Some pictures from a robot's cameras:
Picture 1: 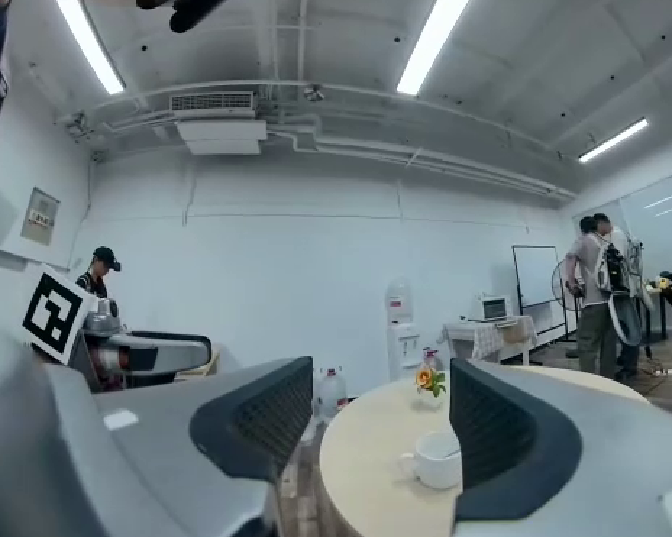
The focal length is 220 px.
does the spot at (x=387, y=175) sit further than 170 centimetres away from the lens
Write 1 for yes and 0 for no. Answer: 1
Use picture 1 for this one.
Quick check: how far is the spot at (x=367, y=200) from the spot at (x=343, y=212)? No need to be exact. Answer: 34 centimetres.
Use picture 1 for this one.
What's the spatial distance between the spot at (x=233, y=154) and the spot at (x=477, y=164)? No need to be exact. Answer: 304 centimetres.
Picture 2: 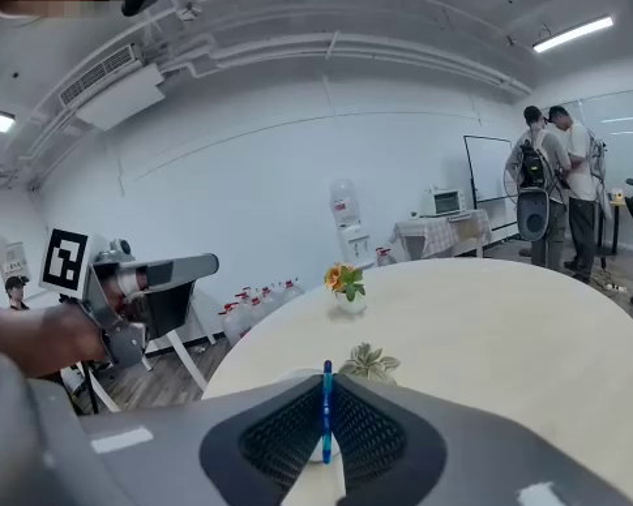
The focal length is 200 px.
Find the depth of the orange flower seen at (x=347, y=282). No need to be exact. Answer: 48 centimetres.
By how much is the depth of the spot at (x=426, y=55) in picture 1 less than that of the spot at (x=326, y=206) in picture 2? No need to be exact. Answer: 111 centimetres.
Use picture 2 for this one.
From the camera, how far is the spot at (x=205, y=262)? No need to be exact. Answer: 21 centimetres.
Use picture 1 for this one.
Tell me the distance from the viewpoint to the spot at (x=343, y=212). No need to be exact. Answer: 256 centimetres.
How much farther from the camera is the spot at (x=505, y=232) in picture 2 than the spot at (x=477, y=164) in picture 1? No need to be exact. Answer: 42 centimetres.
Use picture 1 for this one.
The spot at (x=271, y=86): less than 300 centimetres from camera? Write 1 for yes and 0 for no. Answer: 1
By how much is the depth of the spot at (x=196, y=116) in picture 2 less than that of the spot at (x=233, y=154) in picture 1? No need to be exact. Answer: 52 centimetres.
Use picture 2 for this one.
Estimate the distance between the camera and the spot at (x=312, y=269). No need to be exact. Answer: 225 centimetres.
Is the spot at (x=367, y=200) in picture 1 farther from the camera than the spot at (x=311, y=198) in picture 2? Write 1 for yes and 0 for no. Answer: 1
